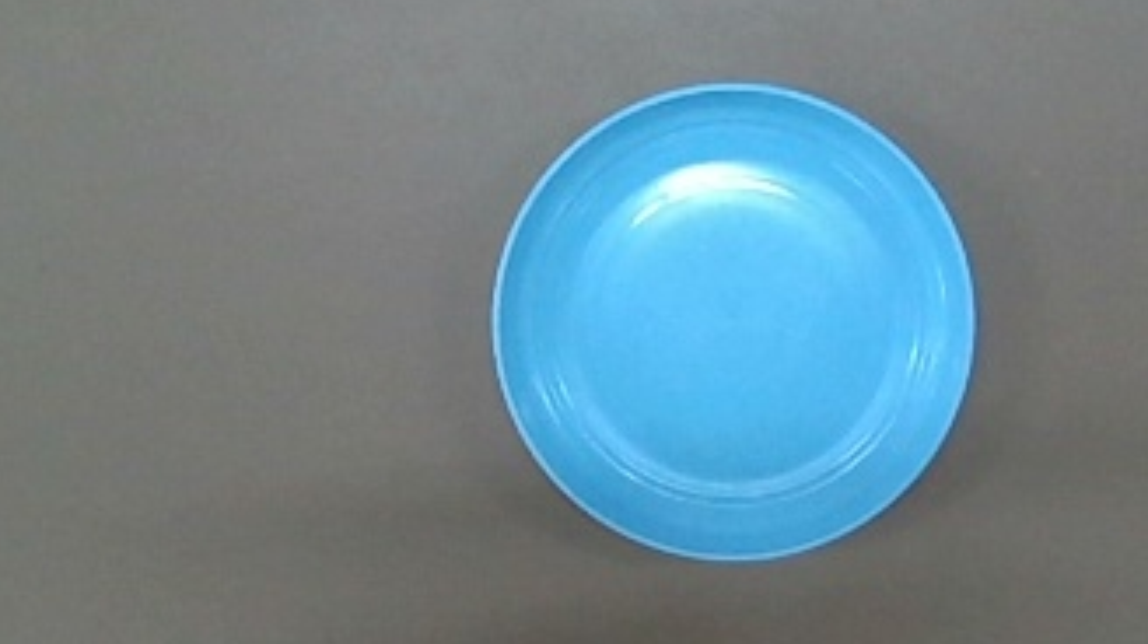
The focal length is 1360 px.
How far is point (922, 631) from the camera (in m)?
0.589
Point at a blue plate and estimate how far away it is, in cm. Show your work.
Position in the image: (733, 285)
Opposite edges: (495, 322), (971, 322)
Size in pixels = 971 - 495 = 476 px
True size ≈ 19.5 cm
Distance = focal length * true size / size in pixels = 1360 * 19.5 / 476 = 55.7 cm
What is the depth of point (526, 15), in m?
0.575
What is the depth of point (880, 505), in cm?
55.9
